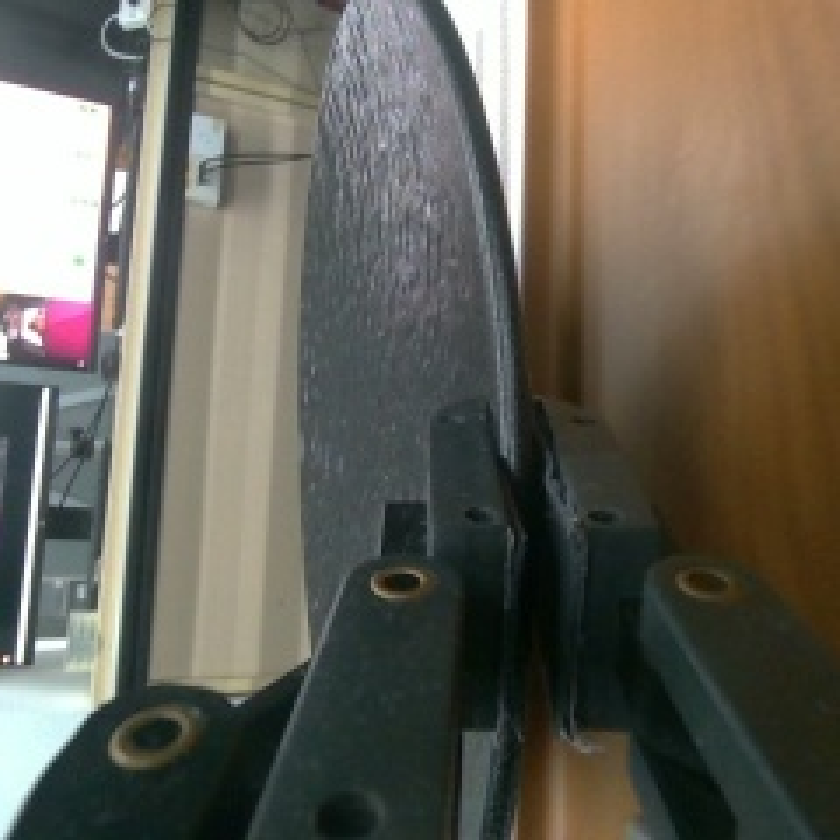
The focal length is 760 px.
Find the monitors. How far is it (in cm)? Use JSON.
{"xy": [19, 218], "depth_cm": 161.2}
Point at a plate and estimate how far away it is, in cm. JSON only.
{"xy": [400, 316], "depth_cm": 19.0}
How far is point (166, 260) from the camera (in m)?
1.128
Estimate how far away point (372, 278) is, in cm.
20.6
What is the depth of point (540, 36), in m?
0.256
